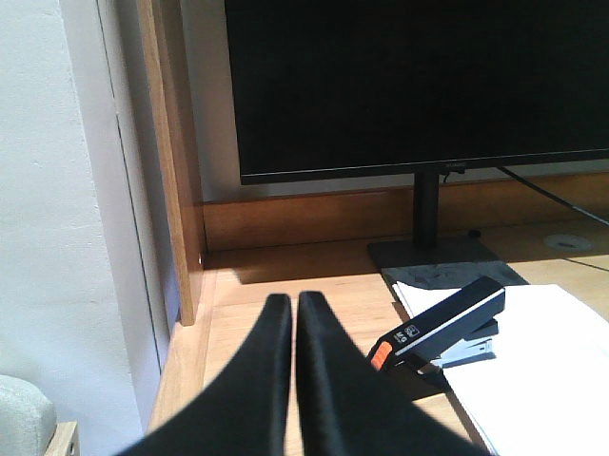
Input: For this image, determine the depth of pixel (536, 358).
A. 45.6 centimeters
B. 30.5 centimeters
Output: A
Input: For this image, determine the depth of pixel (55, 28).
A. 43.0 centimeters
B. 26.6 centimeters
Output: A
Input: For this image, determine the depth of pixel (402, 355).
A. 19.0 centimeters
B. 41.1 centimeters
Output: B
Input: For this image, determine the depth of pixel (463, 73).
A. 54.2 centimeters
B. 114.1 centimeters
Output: A
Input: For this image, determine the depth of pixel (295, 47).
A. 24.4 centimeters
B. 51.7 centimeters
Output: B
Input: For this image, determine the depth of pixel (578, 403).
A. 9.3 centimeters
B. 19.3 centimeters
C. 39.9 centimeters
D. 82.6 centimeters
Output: C
